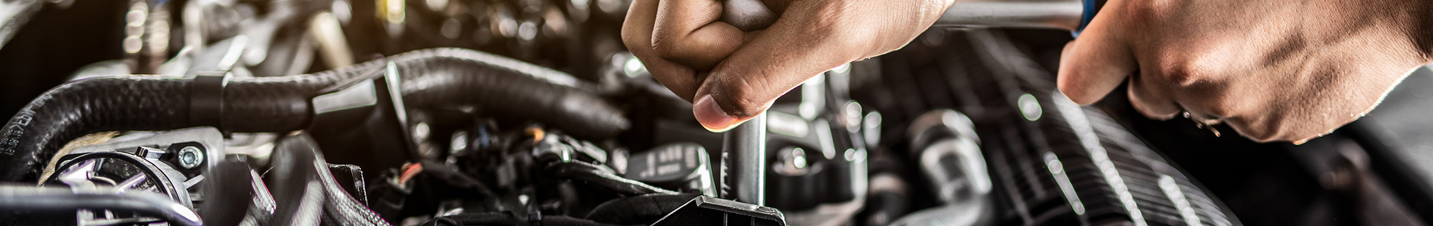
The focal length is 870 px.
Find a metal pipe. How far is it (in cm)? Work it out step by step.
Position in the image: (748, 159)
Edges: (747, 120), (750, 202)
Span in pixels = sqrt((750 - 747)^2 + (202 - 120)^2) = 82 px
True span ≈ 3.3 cm
Depth = focal length * true span / span in pixels = 870 * 3.3 / 82 = 35.0 cm
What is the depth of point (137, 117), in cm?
32.8
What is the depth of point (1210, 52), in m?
0.289
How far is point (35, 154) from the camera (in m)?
0.287
